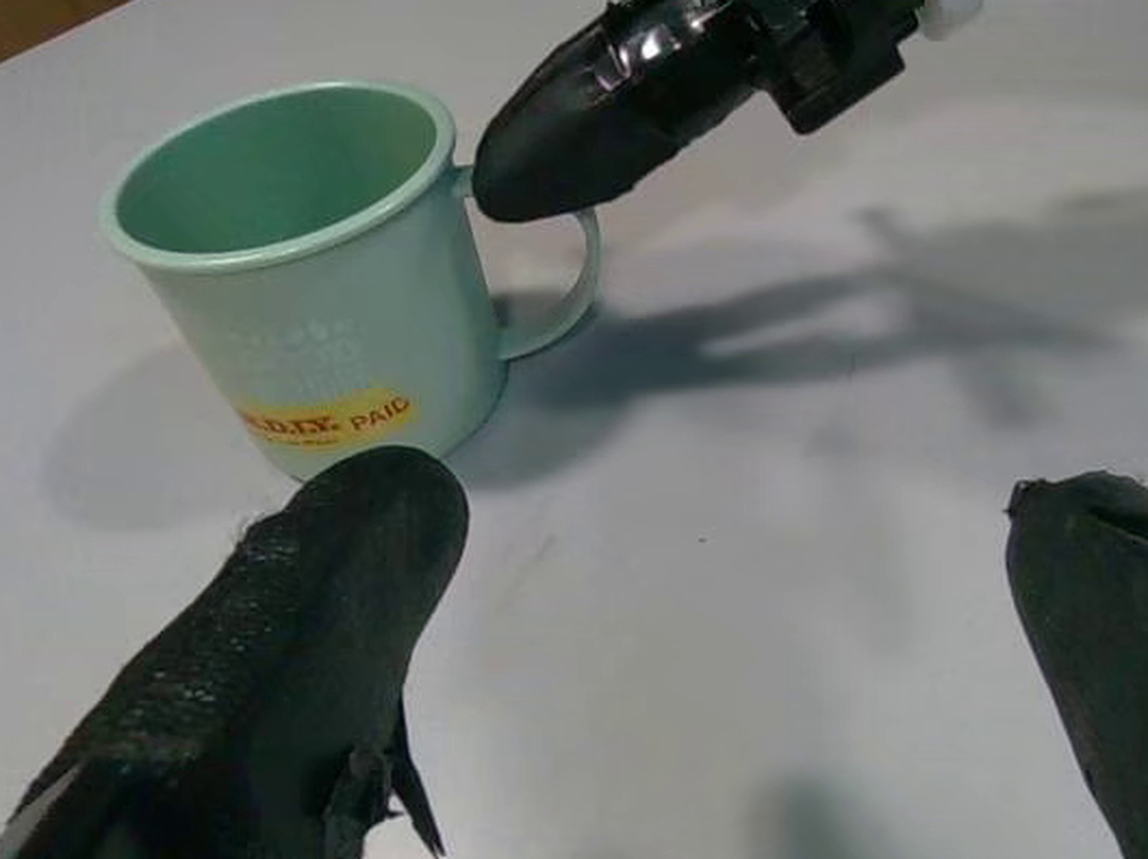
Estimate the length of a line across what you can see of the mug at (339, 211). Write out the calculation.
True span ≈ 10.8 cm
Endpoints: (257, 97), (486, 417)
Apparent span = √((486 − 257)² + (417 − 97)²) = 393 px
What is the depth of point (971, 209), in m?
0.31
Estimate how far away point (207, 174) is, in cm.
23.8
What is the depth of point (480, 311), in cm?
24.7
